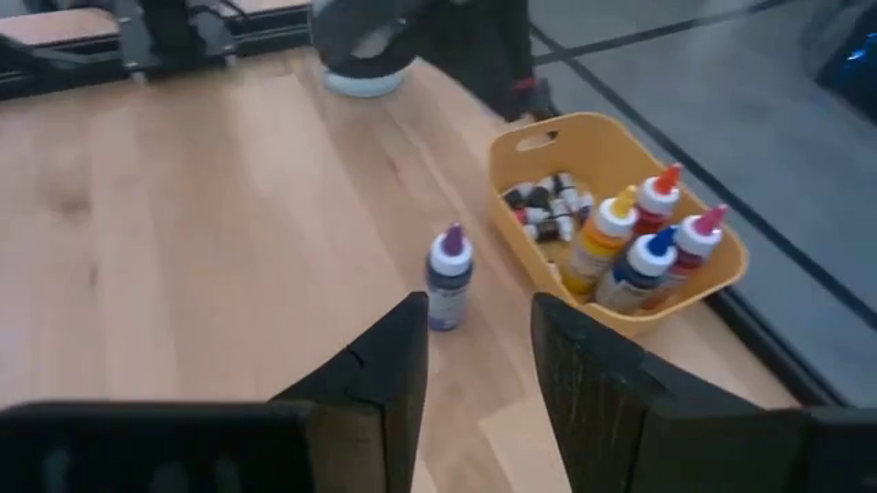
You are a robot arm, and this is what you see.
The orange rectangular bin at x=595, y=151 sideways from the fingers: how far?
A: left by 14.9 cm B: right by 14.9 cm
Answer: B
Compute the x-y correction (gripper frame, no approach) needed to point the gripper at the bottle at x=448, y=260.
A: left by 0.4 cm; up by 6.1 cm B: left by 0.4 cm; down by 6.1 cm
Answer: B
